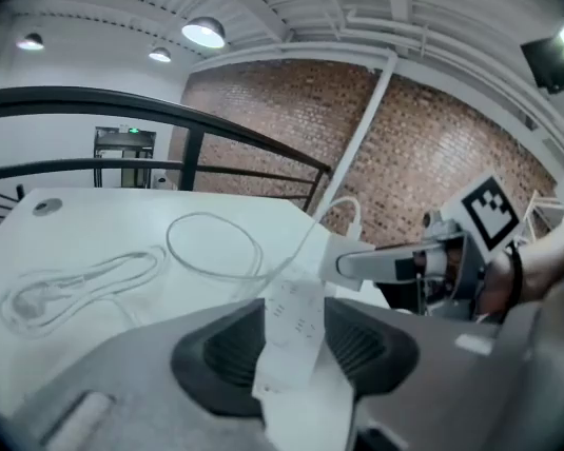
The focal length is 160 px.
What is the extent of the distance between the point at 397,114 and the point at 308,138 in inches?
42.40

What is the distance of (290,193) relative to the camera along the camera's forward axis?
82.19 inches

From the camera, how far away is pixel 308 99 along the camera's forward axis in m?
1.707

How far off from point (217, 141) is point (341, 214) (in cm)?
267.0

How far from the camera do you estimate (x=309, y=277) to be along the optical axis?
0.879 feet

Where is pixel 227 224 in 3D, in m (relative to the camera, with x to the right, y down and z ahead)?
(-0.119, -0.001, 0.334)

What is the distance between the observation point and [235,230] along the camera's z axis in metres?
0.328

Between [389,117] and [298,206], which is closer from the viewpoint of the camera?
[389,117]

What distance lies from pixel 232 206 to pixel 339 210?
5.210ft

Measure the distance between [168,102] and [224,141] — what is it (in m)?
2.657

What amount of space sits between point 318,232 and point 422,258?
1.214 feet

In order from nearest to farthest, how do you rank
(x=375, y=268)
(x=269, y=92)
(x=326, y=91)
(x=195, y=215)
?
(x=375, y=268) < (x=195, y=215) < (x=326, y=91) < (x=269, y=92)

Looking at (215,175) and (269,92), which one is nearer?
(269,92)

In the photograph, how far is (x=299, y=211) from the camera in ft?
1.958

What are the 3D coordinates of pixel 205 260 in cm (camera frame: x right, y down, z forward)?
(-11.5, 5.3, 22.3)

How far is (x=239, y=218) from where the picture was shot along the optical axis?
379 millimetres

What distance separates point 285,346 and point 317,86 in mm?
2445

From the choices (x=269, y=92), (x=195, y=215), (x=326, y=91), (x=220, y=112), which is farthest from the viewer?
(x=220, y=112)

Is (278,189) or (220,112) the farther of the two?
(220,112)

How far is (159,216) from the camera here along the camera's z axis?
0.263 meters

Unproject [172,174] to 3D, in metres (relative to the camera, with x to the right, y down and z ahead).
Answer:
(-3.265, -1.496, 4.065)

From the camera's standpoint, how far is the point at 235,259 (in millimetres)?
252

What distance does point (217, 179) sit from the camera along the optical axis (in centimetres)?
290.1
